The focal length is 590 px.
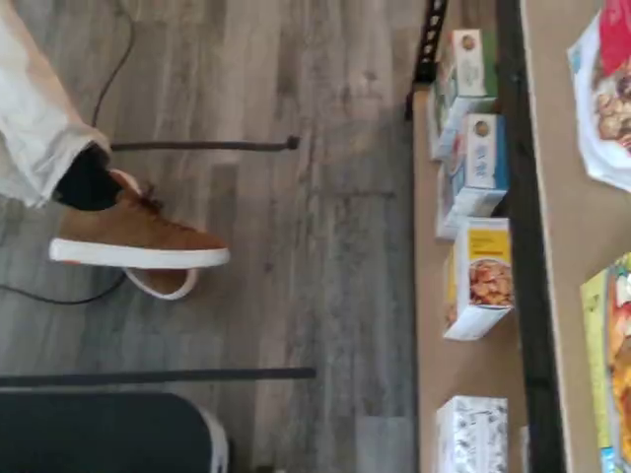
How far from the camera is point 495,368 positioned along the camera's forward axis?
3.110ft

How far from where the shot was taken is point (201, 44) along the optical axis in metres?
1.28

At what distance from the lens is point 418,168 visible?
1.08m

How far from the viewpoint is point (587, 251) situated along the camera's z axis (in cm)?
35.0

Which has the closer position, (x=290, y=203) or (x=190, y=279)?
(x=190, y=279)

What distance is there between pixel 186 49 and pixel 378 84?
1.371 ft

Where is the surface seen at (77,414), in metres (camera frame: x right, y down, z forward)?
(-0.279, 0.189, 0.678)

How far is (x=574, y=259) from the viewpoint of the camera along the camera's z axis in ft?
1.14

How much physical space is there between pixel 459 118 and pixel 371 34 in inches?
17.39

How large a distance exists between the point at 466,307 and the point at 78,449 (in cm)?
50.5

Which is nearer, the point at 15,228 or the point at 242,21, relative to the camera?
the point at 15,228

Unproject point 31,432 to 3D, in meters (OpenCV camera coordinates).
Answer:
(-0.329, 0.208, 0.672)

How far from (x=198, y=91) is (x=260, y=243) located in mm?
373

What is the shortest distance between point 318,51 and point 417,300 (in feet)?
1.97

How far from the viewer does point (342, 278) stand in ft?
3.53

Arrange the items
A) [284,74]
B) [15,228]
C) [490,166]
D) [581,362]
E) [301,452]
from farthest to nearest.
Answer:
1. [284,74]
2. [15,228]
3. [301,452]
4. [490,166]
5. [581,362]

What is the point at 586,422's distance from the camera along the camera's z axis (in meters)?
0.32

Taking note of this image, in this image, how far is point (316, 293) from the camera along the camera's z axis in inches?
41.96

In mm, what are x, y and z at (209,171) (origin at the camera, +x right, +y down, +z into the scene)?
(-224, -148, 1165)

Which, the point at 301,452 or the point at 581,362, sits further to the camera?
the point at 301,452

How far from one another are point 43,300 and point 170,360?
26.2cm

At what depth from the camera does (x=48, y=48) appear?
1.29m

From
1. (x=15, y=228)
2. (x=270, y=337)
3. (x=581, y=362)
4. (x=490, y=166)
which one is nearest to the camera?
(x=581, y=362)
